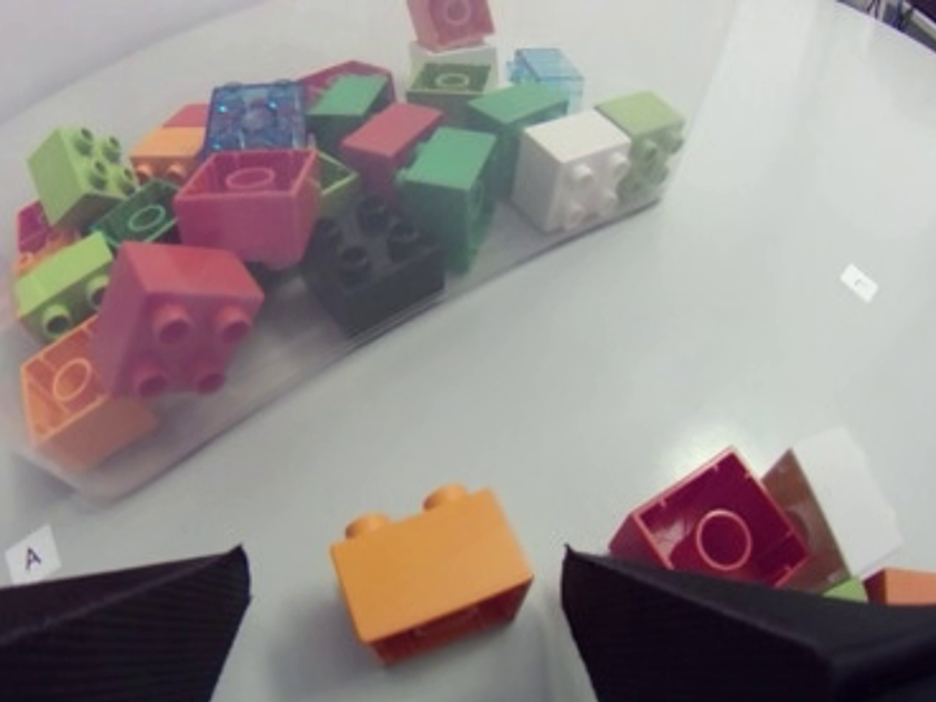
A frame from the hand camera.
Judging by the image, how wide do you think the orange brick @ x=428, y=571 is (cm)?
3.2
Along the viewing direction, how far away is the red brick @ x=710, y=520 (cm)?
10.5
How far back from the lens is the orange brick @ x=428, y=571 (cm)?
9.6
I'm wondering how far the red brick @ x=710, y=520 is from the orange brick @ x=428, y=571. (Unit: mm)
60
